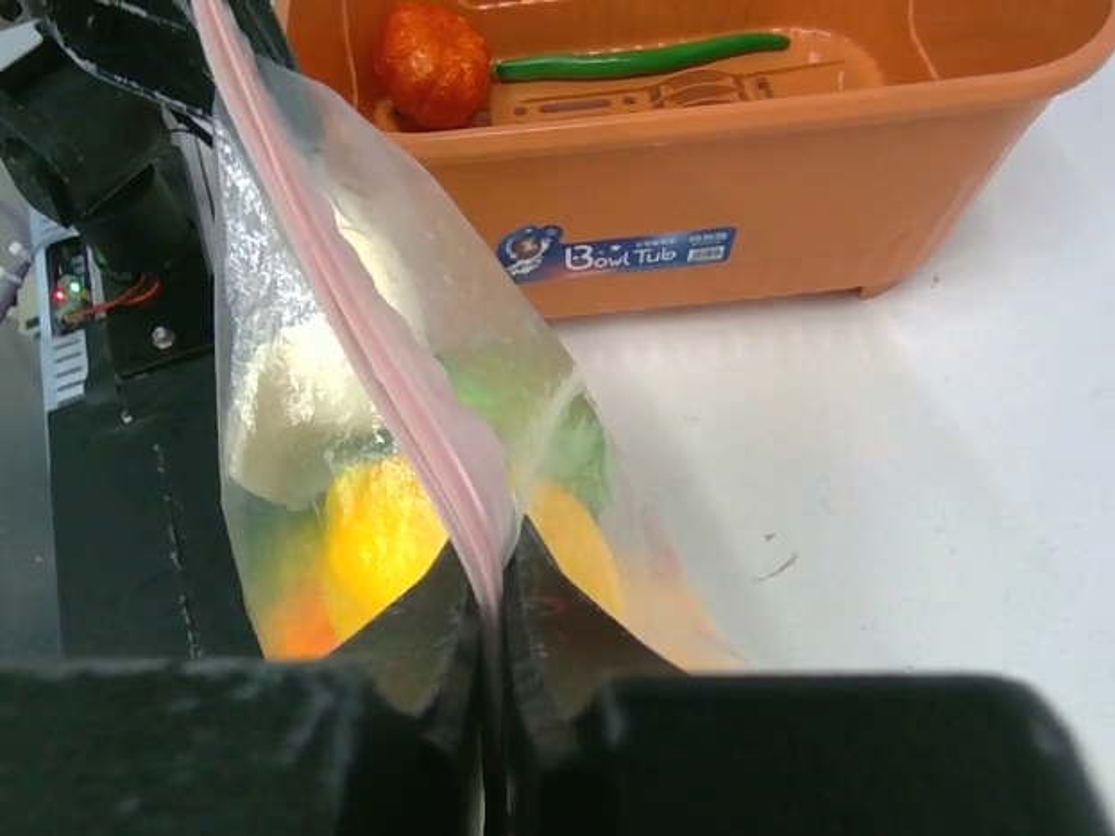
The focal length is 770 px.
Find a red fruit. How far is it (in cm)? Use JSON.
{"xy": [430, 52], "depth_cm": 49.0}
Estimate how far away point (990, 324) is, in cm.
45.5
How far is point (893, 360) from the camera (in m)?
0.447
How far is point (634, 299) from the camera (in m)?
0.439
